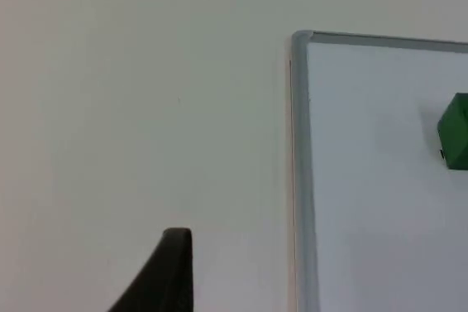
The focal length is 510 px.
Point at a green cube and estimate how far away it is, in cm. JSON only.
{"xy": [456, 132], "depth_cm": 44.4}
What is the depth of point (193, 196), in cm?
43.8
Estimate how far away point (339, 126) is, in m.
0.487
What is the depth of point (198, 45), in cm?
54.6
